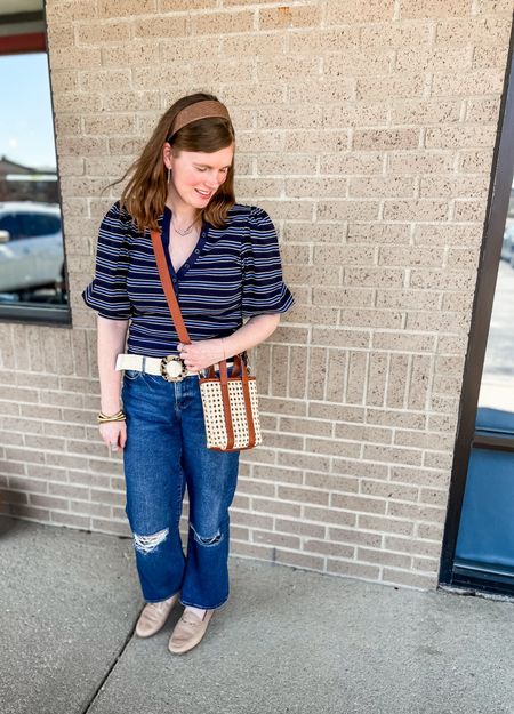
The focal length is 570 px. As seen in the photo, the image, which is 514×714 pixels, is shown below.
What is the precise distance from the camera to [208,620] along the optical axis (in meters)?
2.39

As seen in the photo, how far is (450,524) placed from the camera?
256 cm

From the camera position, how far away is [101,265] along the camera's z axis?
191 cm

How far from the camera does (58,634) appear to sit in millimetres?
2359

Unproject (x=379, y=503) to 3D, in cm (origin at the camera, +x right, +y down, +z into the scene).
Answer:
(56, 66, 260)

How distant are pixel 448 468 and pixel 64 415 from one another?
1876 millimetres

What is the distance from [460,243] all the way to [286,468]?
4.10 feet

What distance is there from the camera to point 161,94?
93.3 inches

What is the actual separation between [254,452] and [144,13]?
6.33ft

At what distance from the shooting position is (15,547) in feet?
9.61

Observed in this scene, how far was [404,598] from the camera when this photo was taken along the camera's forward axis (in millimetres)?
2588

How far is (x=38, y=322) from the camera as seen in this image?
282cm

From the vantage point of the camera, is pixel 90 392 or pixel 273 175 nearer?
pixel 273 175

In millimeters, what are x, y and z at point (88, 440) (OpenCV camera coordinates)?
(-863, 427, 2939)

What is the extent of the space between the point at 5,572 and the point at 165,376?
1531 mm

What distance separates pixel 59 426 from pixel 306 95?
6.48 feet

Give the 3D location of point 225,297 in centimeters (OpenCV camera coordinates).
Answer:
(-10, -20, 190)

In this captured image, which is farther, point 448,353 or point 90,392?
point 90,392

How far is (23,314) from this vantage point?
287 cm

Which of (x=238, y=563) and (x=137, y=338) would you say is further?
(x=238, y=563)

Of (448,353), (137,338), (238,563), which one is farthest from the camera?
(238,563)

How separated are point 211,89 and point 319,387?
4.30 ft

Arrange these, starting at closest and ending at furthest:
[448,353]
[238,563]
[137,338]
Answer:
1. [137,338]
2. [448,353]
3. [238,563]
